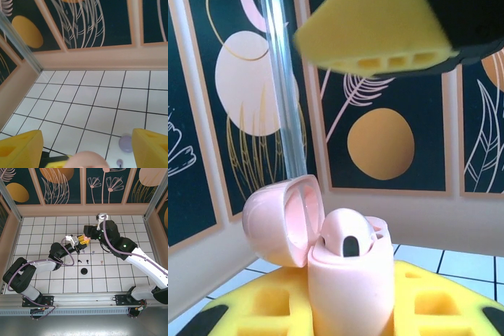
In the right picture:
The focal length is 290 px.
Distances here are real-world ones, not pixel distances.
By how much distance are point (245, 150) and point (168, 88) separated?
0.210 meters

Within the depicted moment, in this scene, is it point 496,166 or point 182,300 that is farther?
point 496,166

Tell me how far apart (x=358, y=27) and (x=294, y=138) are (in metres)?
0.705

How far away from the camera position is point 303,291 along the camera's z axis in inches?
2.60

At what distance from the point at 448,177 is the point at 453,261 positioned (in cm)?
18.9

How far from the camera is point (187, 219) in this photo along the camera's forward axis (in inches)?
22.19

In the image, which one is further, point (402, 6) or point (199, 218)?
point (199, 218)

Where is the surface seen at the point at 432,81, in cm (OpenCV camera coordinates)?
(21.2, -19.0, 61.7)

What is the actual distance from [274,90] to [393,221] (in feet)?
1.551

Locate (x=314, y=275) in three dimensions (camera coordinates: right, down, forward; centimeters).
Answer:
(-0.4, 2.3, 6.1)

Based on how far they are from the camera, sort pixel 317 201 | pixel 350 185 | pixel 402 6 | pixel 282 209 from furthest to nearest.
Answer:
pixel 350 185 → pixel 402 6 → pixel 317 201 → pixel 282 209

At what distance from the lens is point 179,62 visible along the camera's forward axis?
21.74 inches

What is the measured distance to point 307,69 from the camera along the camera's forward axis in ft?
2.499

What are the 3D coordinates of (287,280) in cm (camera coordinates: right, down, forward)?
(-1.2, 2.7, 7.1)

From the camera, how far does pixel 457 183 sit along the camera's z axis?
25.29 inches

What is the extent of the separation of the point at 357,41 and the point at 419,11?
1.05 inches

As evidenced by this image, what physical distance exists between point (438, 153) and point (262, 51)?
50.8 centimetres

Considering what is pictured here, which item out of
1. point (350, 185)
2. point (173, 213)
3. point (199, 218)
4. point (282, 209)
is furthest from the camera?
point (350, 185)

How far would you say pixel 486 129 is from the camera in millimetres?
588

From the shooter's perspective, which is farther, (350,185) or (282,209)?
(350,185)

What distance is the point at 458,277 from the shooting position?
0.513 meters

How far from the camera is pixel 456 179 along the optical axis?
641 millimetres

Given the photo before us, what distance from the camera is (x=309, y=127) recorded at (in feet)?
2.630
